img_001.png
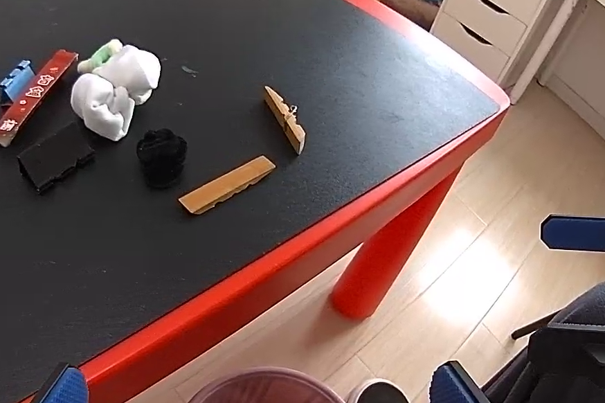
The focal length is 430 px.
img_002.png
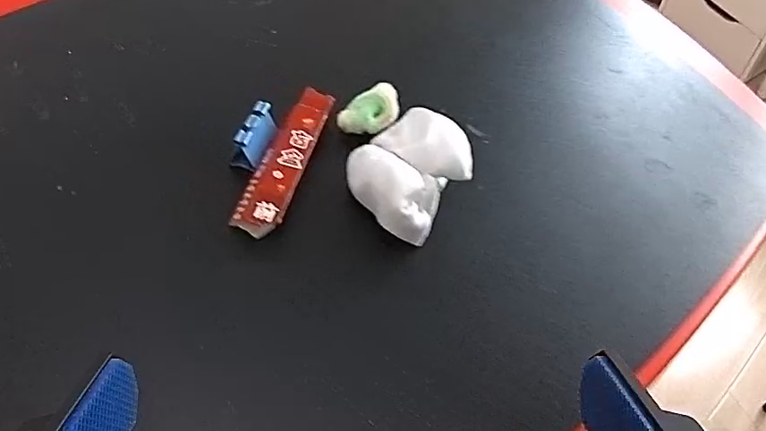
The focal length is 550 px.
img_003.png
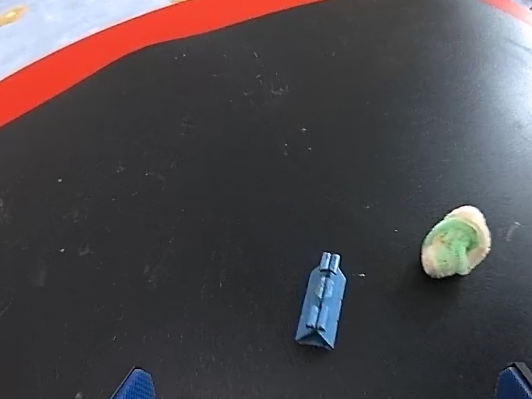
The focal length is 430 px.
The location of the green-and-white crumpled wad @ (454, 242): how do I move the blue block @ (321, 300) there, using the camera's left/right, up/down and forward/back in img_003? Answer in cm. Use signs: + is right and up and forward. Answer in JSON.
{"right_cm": 5.6, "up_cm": 2.2, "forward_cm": 1.9}
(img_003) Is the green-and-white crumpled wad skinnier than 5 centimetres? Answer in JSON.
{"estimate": true}
